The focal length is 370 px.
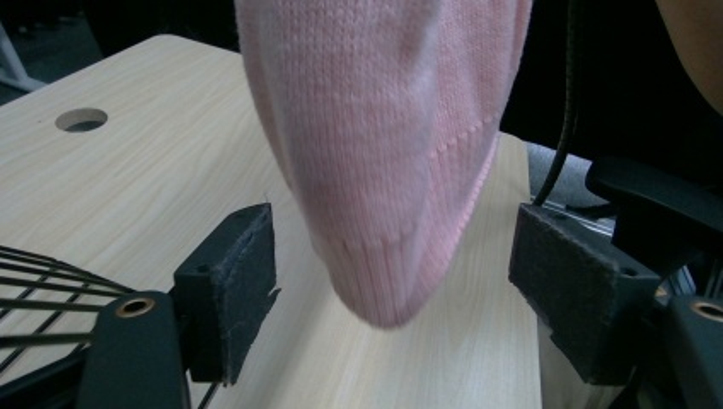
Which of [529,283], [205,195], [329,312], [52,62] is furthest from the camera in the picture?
[52,62]

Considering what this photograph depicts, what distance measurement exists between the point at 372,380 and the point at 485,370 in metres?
0.090

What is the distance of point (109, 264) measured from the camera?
0.298m

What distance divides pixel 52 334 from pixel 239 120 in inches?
11.54

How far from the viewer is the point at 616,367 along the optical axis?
71mm

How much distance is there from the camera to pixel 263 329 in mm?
281

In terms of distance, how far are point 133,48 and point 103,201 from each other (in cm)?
32.2

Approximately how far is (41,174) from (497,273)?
448 millimetres

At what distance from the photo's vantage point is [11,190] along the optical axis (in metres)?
0.335

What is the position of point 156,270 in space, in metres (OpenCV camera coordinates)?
(-0.168, 0.054, 0.302)

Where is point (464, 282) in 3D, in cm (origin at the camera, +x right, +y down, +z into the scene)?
(9.5, 7.2, 34.3)

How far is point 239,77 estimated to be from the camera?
0.531 m

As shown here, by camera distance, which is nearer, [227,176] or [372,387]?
[372,387]

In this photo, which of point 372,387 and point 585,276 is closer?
point 585,276

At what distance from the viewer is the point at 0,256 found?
0.289 m

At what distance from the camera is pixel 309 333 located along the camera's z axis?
0.284m

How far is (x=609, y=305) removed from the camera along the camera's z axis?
0.068 meters
